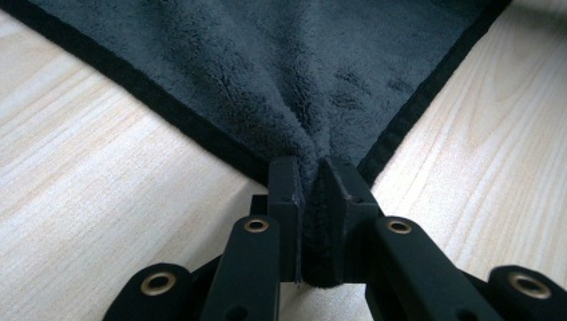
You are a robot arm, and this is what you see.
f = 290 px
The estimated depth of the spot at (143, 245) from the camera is 3.9 in.
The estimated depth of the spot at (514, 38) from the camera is 7.1 in.
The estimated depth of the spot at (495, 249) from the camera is 4.7 in.
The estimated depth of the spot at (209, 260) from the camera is 4.0 in.
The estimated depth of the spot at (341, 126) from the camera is 4.5 in.
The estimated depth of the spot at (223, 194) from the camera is 4.4 in.
